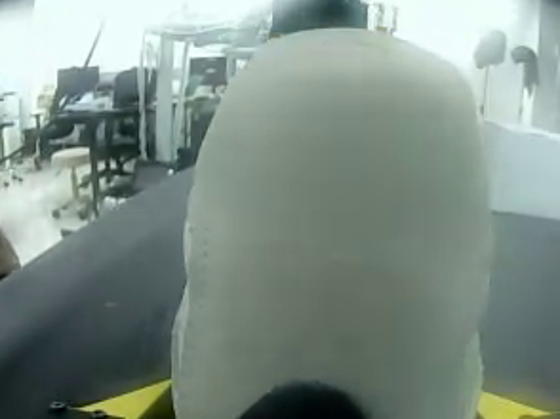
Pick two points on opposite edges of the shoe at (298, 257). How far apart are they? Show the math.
Actual size ~ 5.6 cm
Edge pixels: (183, 245), (488, 279)
Size in the image = sqrt((488 - 183)**2 + (279 - 245)**2) = 307 px
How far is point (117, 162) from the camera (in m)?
3.335
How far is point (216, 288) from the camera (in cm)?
6.6
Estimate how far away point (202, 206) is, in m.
0.067
